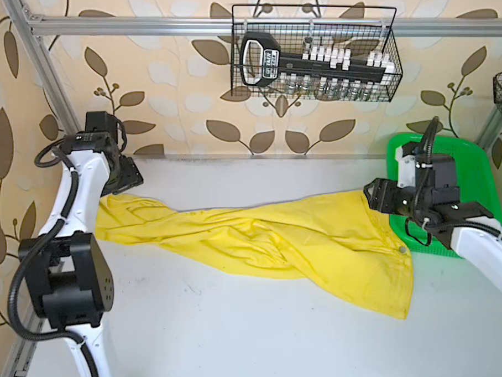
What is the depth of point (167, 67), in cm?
103.0
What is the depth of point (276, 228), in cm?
100.0
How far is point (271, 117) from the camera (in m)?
1.155
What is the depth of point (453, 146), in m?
1.154
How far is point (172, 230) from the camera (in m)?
1.035
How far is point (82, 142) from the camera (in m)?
0.673
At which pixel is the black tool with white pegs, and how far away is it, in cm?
(263, 61), 85.8 cm
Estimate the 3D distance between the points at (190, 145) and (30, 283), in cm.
76.4
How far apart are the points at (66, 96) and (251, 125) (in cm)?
51.2
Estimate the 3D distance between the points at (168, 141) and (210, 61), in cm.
30.6
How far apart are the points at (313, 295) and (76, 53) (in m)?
0.828
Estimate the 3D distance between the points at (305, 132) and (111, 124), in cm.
60.4
